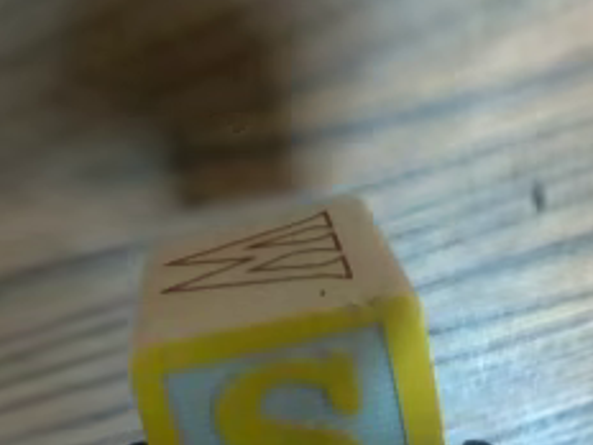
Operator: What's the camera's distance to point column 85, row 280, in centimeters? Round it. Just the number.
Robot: 14
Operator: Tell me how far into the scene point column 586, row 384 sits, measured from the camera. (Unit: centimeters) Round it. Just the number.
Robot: 15
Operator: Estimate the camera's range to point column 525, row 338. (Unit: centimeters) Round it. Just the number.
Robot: 15
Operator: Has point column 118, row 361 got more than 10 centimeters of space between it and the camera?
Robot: Yes.
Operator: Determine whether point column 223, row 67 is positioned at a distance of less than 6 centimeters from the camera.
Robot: No.
